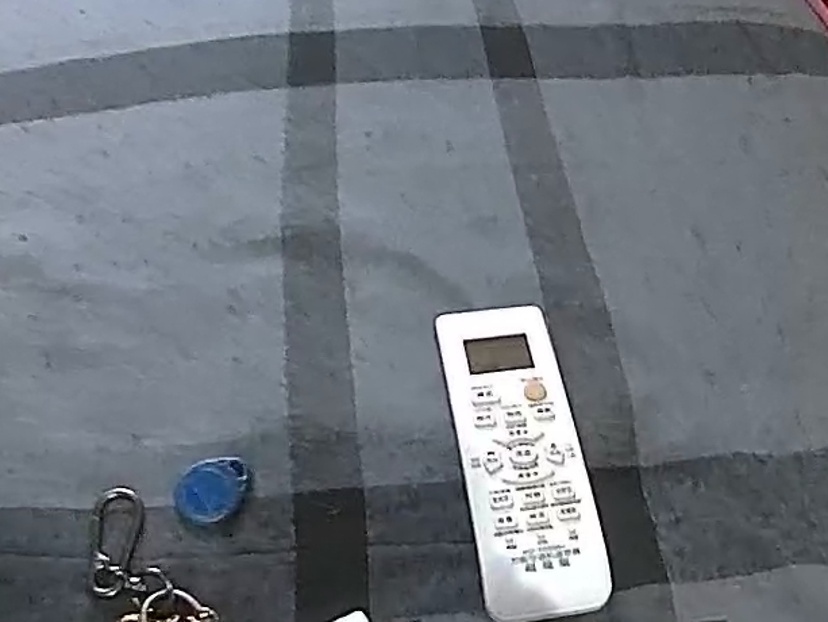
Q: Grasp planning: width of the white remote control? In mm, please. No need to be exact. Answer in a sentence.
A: A gripper closing on the white remote control needs an opening of about 46 mm.
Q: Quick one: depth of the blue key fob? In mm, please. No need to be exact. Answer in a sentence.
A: The camera sees the blue key fob at a depth of 327 mm.
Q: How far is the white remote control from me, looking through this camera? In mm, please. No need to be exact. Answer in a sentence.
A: From the viewpoint of this photo, the white remote control is 301 mm away.
